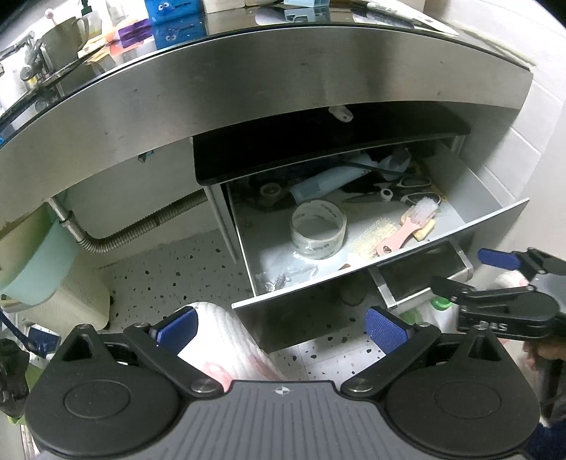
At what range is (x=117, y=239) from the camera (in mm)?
551

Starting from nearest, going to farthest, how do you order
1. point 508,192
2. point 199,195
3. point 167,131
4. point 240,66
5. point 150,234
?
point 240,66 → point 167,131 → point 508,192 → point 199,195 → point 150,234

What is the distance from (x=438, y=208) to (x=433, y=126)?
0.151 meters

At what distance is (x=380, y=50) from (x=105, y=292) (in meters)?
1.043

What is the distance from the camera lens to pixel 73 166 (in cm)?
15.0

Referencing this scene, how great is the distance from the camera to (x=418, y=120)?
0.350m

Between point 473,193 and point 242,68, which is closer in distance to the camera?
point 242,68

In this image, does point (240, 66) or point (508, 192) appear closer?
point (240, 66)

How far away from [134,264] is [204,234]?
1.049 ft

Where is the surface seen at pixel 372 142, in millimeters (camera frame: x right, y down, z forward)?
(119, -141, 324)

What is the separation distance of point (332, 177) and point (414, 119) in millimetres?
170

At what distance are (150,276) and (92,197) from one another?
379 millimetres

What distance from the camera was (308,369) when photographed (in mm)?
707

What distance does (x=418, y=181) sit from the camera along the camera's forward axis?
1.420ft

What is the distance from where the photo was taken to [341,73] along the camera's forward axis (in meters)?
0.166

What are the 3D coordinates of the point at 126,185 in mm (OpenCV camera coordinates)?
(-484, -188, 686)

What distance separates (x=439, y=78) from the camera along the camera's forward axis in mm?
183

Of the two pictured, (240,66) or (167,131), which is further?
(167,131)

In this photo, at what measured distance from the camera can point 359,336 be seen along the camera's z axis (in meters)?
0.741

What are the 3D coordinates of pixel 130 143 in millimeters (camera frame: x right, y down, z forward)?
(-114, -76, 160)

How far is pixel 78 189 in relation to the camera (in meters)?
0.616

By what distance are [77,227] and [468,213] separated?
803mm

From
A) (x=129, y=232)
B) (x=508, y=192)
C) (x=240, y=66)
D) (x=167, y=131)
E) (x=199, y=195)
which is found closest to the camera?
(x=240, y=66)
